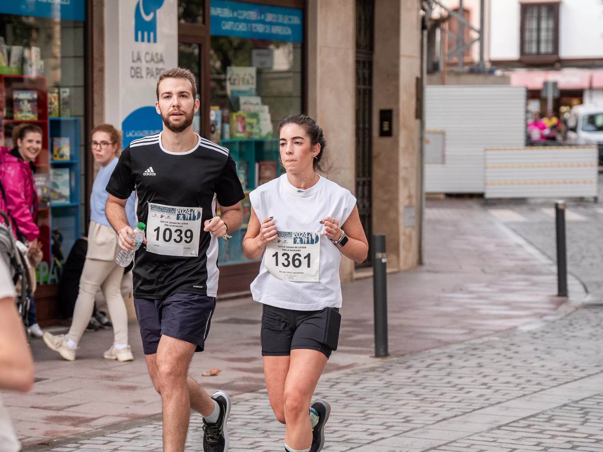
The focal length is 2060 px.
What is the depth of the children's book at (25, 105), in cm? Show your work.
Opposite edges: (25, 90), (25, 120)
True span ≈ 27.8 cm
Apparent span = 120 - 90 = 30 px
Distance = focal length × true span / apparent span = 2060 × 27.8 / 30 = 1908.9 cm
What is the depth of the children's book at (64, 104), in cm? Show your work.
Opposite edges: (64, 87), (65, 117)
True span ≈ 28.4 cm
Apparent span = √((65 - 64)² + (117 - 87)²) = 30 px
Distance = focal length × true span / apparent span = 2060 × 28.4 / 30 = 1950.1 cm
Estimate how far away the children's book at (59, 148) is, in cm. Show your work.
Opposite edges: (60, 137), (60, 160)
True span ≈ 22.7 cm
Apparent span = 160 - 137 = 23 px
Distance = focal length × true span / apparent span = 2060 × 22.7 / 23 = 2033.1 cm
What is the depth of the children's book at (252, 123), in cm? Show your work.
Opposite edges: (252, 111), (253, 138)
True span ≈ 31.8 cm
Apparent span = √((253 - 252)² + (138 - 111)²) = 27 px
Distance = focal length × true span / apparent span = 2060 × 31.8 / 27 = 2426.2 cm
